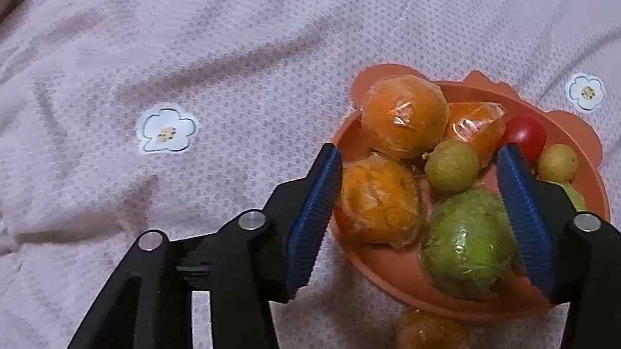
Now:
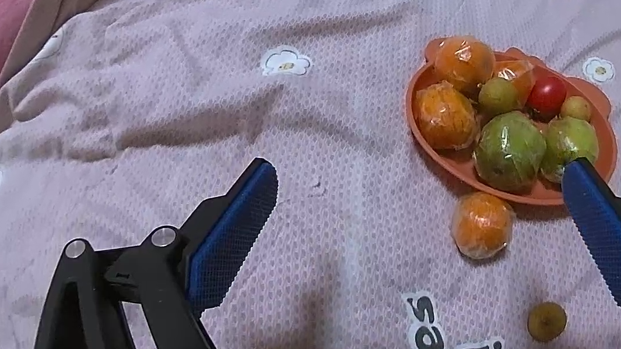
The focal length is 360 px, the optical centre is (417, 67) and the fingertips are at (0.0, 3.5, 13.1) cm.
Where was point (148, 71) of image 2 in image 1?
[18, 157]
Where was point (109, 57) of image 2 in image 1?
out of view
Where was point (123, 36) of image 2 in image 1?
out of view
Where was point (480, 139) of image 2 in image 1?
[428, 235]
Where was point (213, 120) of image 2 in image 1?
[91, 220]
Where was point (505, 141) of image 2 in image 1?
[462, 250]
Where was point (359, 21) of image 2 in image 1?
[258, 55]
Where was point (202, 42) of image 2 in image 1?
[69, 106]
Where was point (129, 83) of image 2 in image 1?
[4, 171]
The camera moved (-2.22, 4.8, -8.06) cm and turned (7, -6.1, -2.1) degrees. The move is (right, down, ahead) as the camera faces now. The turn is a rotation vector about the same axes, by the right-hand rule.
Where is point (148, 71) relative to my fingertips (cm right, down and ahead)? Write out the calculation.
Match in image 1: (18, 157)
Lens distortion: too large to triangulate
Depth: about 19.0 cm
Right of the camera: about -17.8 cm
Down from the camera: about 0.3 cm
Offset = (right, down, depth) - fingertips = (-17.8, 0.3, 19.0) - (0.0, 3.5, 13.1) = (-17.8, -3.2, 5.9) cm
Would the fingertips close on that exact spot? no
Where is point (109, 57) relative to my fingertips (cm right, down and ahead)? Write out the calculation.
Match in image 1: out of view, so can't triangulate
Depth: about 19.0 cm
Right of the camera: about -22.4 cm
Down from the camera: about -0.7 cm
Offset = (right, down, depth) - fingertips = (-22.4, -0.7, 19.0) - (0.0, 3.5, 13.1) = (-22.4, -4.2, 5.9) cm
Would the fingertips close on that exact spot? no
